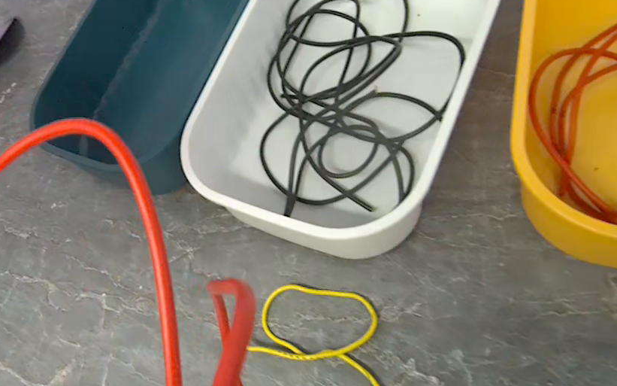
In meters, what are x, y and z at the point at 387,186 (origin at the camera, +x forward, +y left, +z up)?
(0.369, -0.049, 0.004)

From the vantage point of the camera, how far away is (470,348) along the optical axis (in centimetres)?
32.1

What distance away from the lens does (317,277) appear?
13.97 inches

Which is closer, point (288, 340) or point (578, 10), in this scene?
point (288, 340)

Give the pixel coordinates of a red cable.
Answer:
[150,229]

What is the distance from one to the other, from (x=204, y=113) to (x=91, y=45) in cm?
17.5

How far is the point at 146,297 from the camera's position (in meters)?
0.374

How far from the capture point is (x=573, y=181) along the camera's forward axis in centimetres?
34.3

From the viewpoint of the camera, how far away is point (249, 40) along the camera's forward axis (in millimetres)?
393

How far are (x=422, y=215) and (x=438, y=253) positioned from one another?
0.026 m

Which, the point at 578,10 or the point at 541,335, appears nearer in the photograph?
the point at 541,335

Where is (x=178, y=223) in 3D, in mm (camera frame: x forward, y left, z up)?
(397, 105, -22)

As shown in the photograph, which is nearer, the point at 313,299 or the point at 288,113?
the point at 313,299

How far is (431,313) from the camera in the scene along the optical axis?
0.332m

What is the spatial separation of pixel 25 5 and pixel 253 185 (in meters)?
0.443

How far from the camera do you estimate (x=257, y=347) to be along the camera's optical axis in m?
0.327

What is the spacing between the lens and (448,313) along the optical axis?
1.086 ft

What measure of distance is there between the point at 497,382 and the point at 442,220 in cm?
9.3
